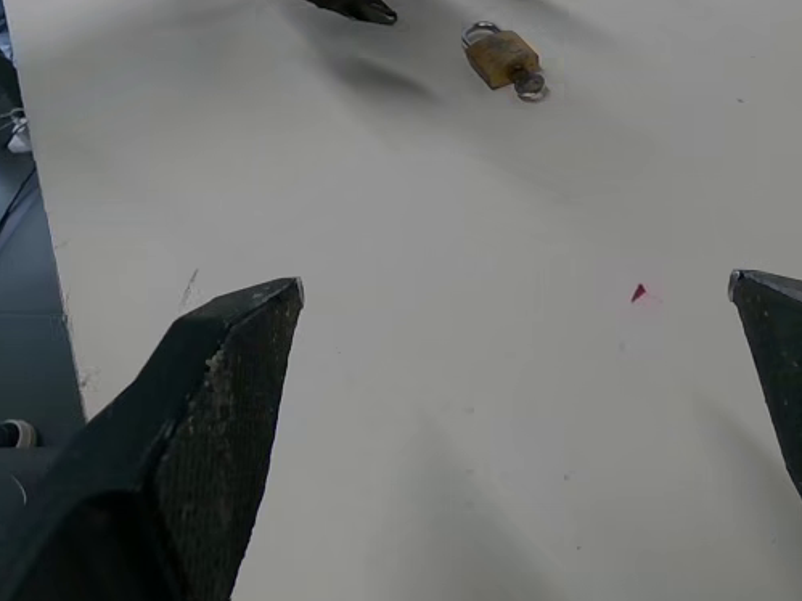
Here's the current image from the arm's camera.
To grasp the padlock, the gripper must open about 1.0 inches.
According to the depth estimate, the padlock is 10.3 inches from the camera.
